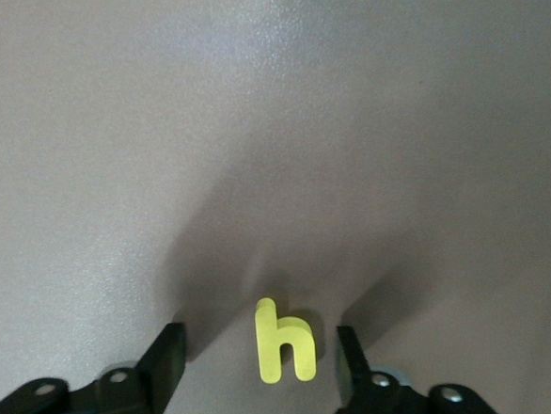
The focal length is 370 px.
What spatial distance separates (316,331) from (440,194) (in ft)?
0.252

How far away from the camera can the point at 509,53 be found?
14.0cm

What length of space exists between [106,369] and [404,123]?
0.160 m

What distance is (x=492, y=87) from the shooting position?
14.1cm

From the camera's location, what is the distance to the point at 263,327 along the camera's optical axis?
145mm

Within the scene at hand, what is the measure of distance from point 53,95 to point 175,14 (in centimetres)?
5.6

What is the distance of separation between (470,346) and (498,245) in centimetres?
4.6

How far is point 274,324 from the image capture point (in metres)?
0.144

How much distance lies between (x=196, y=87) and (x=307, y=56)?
4.4 cm

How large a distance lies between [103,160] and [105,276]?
0.154ft

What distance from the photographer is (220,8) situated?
0.453 ft

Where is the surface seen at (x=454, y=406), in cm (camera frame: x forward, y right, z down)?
(9.6, 4.9, 5.4)

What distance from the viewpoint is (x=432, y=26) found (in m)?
0.139

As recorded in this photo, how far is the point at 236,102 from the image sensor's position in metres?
0.142

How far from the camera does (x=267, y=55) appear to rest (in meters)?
0.140

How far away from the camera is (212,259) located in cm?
14.9

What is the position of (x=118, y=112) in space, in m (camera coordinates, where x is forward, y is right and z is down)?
(0.142, -0.060, -0.036)

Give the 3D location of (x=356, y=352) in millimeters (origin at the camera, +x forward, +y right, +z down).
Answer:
(130, 29, 53)
